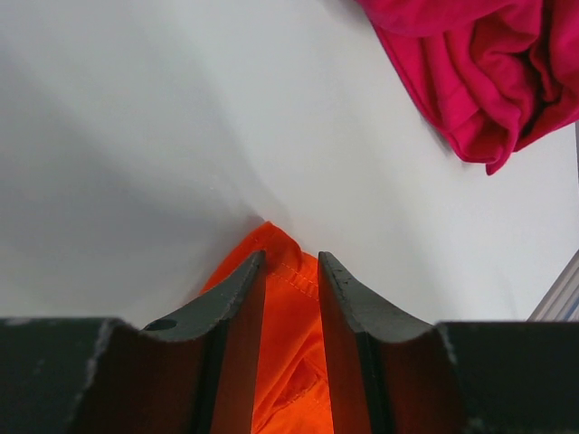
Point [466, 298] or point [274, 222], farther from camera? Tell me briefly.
Point [466, 298] is farther.
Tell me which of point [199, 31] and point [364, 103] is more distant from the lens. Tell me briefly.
Point [364, 103] is more distant.
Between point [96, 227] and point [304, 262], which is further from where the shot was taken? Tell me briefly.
Point [304, 262] is more distant.
